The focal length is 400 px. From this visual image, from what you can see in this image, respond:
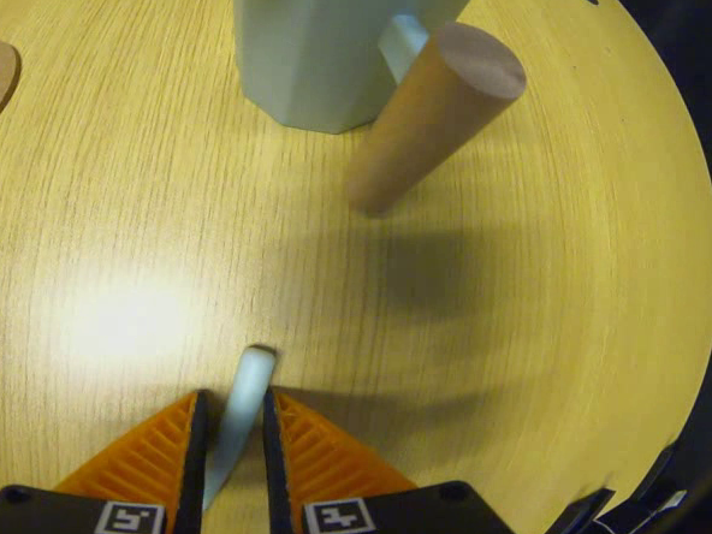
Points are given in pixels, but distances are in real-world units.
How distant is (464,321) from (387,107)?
0.11 m

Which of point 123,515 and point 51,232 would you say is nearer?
point 123,515

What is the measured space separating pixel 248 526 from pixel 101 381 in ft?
0.33

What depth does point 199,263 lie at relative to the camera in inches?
5.51

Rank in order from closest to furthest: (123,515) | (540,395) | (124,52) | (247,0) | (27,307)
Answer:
(123,515), (247,0), (27,307), (124,52), (540,395)

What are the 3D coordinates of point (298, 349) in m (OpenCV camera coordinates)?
(-0.021, 0.037, 0.148)

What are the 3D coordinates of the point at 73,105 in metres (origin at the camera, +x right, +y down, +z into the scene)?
(-0.124, -0.086, 0.127)

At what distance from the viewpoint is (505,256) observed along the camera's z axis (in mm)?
180

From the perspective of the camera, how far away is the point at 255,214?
0.486ft

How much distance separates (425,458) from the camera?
16.0 centimetres

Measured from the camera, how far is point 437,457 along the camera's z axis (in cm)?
16.2

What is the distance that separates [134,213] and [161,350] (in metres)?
0.06

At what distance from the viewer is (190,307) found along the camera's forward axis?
137mm

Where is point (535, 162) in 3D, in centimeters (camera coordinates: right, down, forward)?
(10.5, -6.1, 19.4)

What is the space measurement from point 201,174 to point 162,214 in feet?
0.08

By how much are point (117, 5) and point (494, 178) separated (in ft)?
0.76

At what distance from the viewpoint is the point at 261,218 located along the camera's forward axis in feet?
0.49

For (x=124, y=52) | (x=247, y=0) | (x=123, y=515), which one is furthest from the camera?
(x=124, y=52)

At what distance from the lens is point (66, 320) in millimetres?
121

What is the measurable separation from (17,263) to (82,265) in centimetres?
3.3

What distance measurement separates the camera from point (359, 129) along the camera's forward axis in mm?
166

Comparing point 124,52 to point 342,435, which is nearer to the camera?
point 342,435

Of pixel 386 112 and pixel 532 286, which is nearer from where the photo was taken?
pixel 386 112
